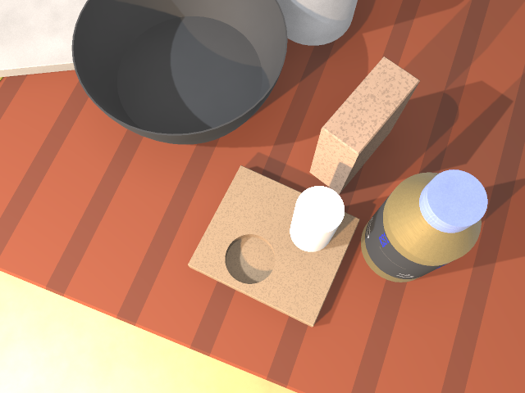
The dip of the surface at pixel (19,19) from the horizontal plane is 0 deg.
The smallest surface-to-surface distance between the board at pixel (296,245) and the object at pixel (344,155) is 1.4 cm.
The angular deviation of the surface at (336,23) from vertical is 0 deg.
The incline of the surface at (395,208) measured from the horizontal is 59 deg.
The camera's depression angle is 72 deg.
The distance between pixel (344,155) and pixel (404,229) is 6.3 cm.
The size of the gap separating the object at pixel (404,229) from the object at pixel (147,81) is 10.3 cm.
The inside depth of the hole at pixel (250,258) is 0.9 cm.
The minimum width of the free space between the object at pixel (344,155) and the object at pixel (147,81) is 4.7 cm.
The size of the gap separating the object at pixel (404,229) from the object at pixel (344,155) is 2.9 cm.
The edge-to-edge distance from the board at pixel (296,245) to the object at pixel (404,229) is 0.6 cm.
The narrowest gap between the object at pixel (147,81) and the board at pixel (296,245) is 2.4 cm.
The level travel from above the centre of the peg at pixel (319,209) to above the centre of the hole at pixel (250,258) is 4.6 cm.
